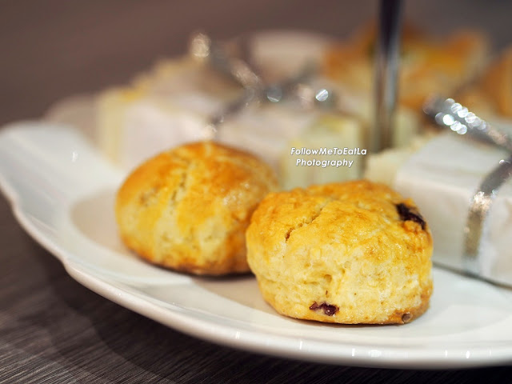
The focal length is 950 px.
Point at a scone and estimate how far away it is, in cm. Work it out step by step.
Pixel: (342, 254)
Edge pixels: (246, 237), (430, 269)
Size in pixels = sqrt((430 - 246)**2 + (269 - 237)**2) = 187 px
Physical size ~ 5.3 cm
Depth = focal length * physical size / size in pixels = 950 * 5.3 / 187 = 26.9 cm
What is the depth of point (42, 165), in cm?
37.0
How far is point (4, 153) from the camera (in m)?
0.367
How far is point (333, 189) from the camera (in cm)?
29.3
